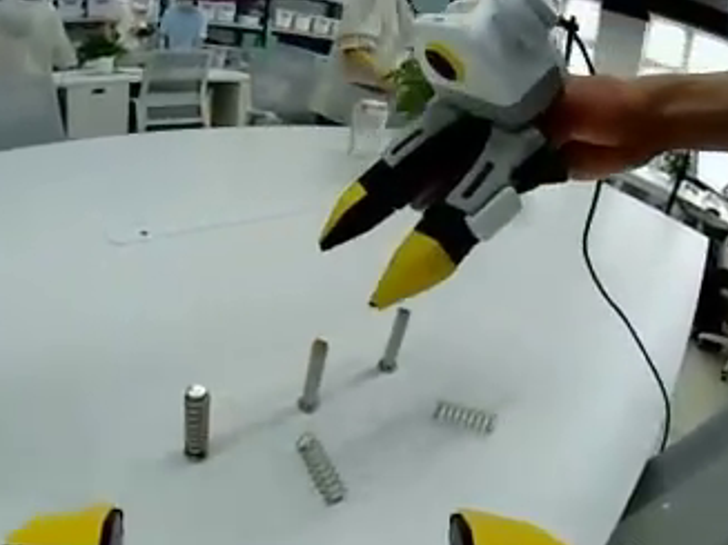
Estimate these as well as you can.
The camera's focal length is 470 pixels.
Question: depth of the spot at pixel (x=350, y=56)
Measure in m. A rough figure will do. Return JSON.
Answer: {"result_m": 1.57}

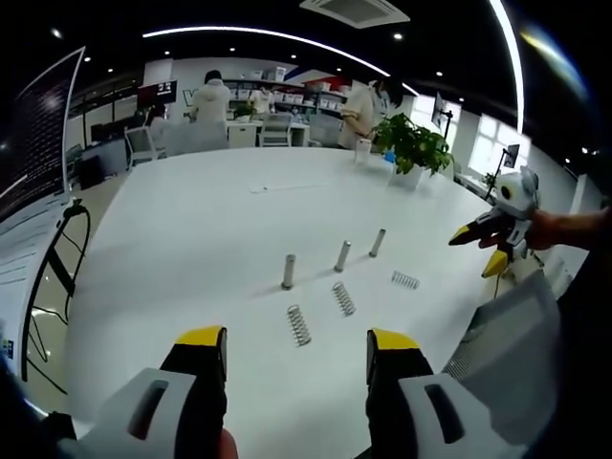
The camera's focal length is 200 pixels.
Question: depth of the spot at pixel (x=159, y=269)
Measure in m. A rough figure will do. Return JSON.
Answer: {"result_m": 0.27}

